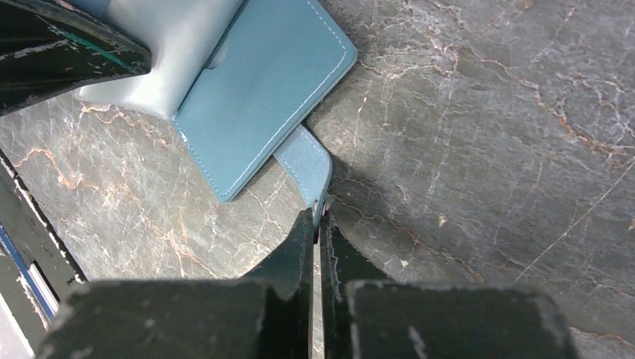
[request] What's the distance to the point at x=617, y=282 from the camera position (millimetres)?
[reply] 109 millimetres, roughly.
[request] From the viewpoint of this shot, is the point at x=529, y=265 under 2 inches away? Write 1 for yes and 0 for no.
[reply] 0
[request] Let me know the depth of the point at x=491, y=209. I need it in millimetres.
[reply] Its depth is about 125 millimetres.
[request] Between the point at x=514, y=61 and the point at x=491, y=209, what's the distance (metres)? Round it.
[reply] It comes to 0.05 metres.
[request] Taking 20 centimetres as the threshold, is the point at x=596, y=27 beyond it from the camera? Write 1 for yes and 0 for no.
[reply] 0
